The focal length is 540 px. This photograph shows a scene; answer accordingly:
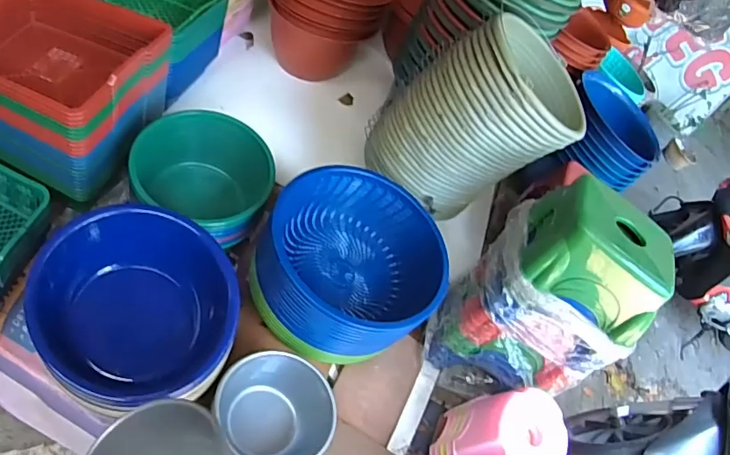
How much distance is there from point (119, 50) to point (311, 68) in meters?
0.589

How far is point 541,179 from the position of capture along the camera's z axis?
1324 mm

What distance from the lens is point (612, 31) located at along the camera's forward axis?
1.671m

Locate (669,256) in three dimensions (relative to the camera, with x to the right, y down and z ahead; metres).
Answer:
(0.523, 0.028, 0.812)

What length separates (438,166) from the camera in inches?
38.54

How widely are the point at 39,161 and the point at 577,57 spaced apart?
1251 millimetres

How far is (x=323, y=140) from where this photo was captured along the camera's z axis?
141.0cm

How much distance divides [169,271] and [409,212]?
445mm

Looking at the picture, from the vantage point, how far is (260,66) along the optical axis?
1.414 metres

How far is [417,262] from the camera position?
0.977 meters

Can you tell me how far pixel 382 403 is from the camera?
1.053 metres

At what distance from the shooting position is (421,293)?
960mm

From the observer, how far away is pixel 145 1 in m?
1.124

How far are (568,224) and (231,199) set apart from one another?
2.128 feet

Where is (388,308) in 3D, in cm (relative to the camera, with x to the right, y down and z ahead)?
(4.4, 14.4, 96.9)

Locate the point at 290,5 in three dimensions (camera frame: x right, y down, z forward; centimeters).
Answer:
(-15.0, -53.4, 121.6)

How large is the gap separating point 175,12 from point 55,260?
723 mm
